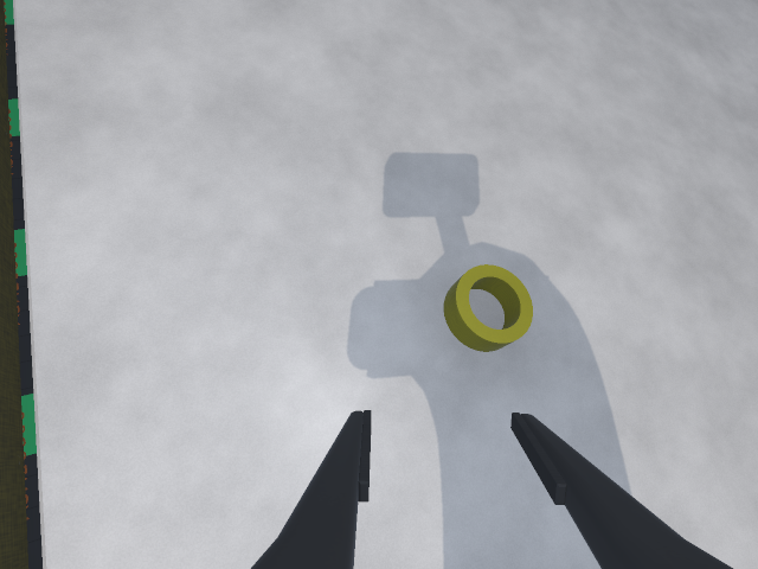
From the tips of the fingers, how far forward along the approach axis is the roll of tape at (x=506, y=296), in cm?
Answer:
The roll of tape at (x=506, y=296) is 13.5 cm ahead.
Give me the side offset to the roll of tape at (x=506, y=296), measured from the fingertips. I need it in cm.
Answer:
It's 5.8 cm right.
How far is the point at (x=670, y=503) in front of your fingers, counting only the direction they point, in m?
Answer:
Around 0.097 m to go.
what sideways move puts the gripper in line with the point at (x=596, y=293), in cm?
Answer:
Roughly 12.6 cm right for the point at (x=596, y=293).
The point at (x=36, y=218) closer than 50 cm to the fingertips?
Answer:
yes
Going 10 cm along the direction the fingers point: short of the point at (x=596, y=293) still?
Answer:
yes
